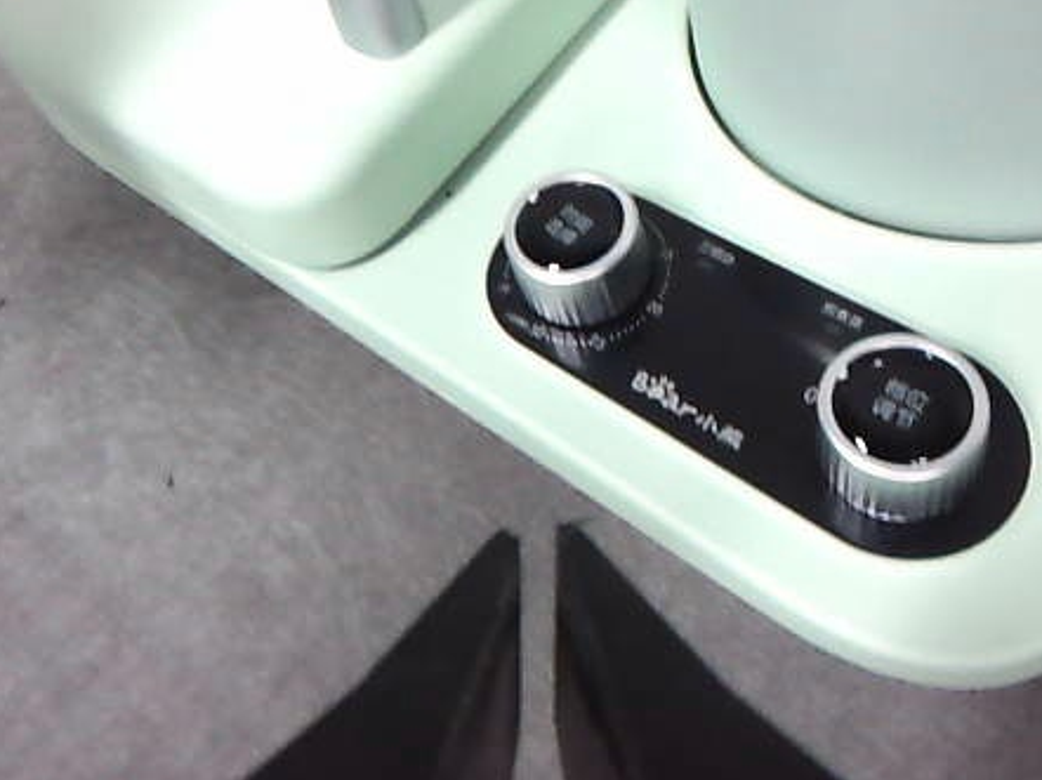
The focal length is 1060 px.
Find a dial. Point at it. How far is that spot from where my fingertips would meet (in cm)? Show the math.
Where the fingertips would meet: at (541, 565), depth ≈ 12.3 cm
Dial: at (574, 232), depth ≈ 24.9 cm
Forward = object depth - fingertip depth = 24.9 - 12.3 = 12.6 cm
Right of the fingertips ≈ 0.9 cm
Down from the fingertips ≈ -4.8 cm
Straight-line distance = √(forward² + right² + down²) = √(12.6² + 0.9² + (-4.8)²) = 13.5 cm
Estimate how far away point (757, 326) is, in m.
0.248
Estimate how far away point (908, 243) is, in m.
0.251
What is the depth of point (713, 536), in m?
0.226
